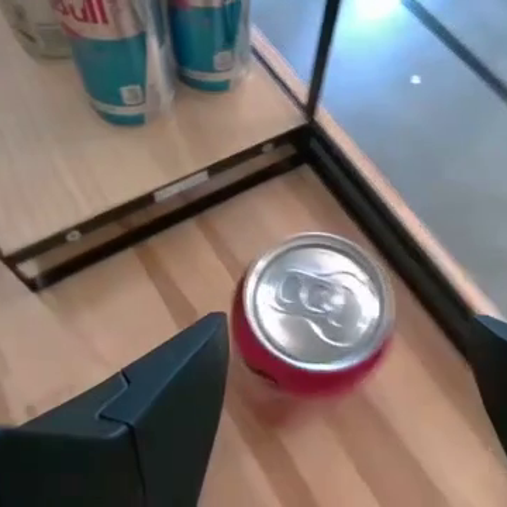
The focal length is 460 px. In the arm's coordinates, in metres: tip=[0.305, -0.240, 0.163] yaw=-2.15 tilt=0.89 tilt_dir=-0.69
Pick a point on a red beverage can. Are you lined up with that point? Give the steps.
Red beverage can: pixel (313, 297)
Going straight down, the gripper lands at: (323, 396)
Error right in the picture ≈ -0.005 m
Error up in the picture ≈ 0.034 m
Picture right, in the arm's axes = (cos(yaw), sin(yaw)) = (cos(-2.15), sin(-2.15)) = (-0.547, -0.837)
Picture up, in the arm's axes = (-sin(yaw), cos(yaw)) = (0.837, -0.547)
Move = error right × picture right + error up × picture up = -0.005 × (-0.547, -0.837) + 0.034 × (0.837, -0.547) = (0.031, -0.014) m
New position = tip + move = (0.305, -0.240) + (0.031, -0.014) = (0.336, -0.254) m
Distance to move = √(0.031² + (-0.014)²) = 0.034 m
Lined up (within 0.02 m)? 0.034 ≥ 0.02, so no
